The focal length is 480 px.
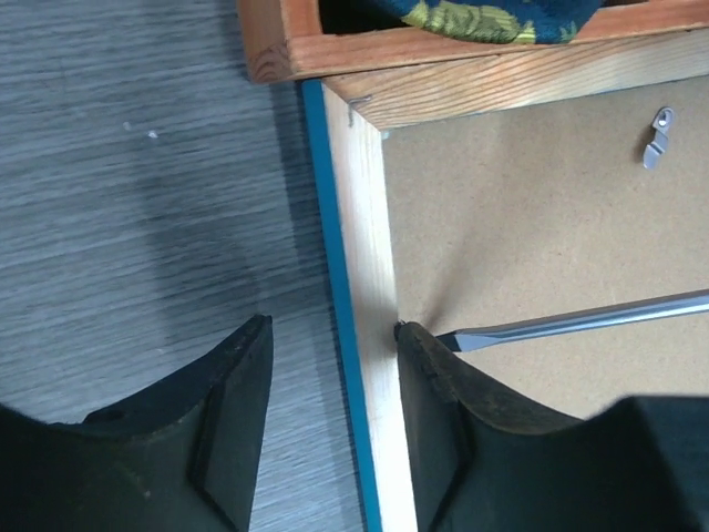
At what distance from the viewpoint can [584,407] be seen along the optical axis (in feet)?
0.675

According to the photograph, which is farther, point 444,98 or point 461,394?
point 444,98

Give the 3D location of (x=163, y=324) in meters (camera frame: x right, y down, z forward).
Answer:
(-0.058, 0.018, 0.143)

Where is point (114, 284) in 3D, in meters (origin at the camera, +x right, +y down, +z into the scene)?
(-0.069, 0.005, 0.134)

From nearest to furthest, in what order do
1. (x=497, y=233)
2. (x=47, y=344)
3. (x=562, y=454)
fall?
(x=562, y=454) → (x=47, y=344) → (x=497, y=233)

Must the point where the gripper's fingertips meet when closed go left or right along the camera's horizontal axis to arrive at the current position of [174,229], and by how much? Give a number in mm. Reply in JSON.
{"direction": "left", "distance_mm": 45}

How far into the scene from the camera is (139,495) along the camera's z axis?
5.5 centimetres

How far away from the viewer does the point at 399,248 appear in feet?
0.507

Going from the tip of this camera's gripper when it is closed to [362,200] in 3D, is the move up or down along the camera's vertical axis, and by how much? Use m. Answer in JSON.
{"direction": "up", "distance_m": 0.038}

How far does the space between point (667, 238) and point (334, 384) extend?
0.468ft

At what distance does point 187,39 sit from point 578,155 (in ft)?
0.427

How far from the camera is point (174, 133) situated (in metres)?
0.128

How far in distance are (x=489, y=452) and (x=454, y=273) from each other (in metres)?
0.109

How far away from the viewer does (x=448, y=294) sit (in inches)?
6.54

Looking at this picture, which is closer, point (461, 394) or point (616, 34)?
point (461, 394)

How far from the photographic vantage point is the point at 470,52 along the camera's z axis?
101mm

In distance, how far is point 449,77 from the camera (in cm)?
13.0

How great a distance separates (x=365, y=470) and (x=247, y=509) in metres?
0.071

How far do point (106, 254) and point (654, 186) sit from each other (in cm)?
19.0

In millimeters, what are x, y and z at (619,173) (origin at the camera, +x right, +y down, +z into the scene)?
(96, -33, 175)

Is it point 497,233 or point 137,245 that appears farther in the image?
point 497,233

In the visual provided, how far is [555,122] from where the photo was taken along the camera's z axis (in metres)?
0.160

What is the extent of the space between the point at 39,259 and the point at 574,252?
0.174 meters

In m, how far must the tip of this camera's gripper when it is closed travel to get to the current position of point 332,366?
0.026

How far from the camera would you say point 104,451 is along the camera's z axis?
45mm

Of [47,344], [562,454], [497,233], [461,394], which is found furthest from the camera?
[497,233]

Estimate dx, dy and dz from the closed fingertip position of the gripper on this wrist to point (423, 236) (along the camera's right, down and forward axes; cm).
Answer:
(2.9, -2.8, 0.7)
